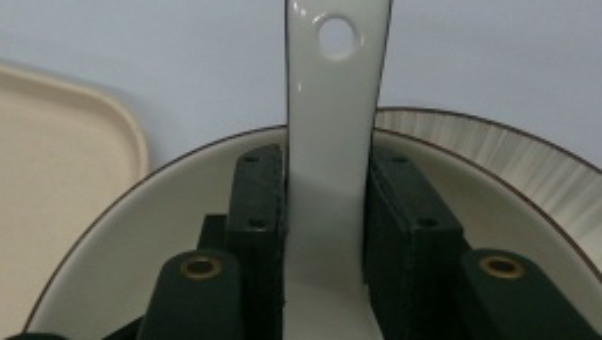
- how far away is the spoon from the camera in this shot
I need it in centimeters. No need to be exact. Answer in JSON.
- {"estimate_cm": 8}
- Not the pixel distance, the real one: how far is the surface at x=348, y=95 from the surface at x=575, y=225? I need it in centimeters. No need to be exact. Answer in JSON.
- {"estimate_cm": 11}
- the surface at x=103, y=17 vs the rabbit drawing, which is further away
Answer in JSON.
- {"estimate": null}
